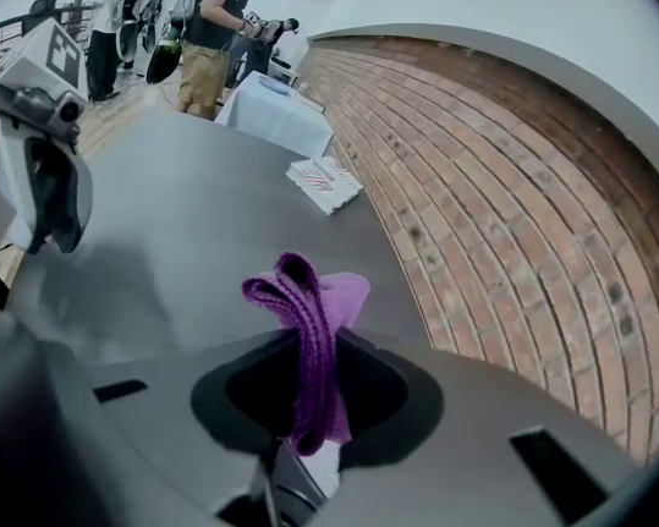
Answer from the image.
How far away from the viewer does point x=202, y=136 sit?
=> 34.5 centimeters
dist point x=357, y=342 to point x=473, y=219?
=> 49.4 centimeters
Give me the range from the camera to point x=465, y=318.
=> 40.2 centimeters
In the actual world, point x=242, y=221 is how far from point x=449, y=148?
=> 61.3 centimeters
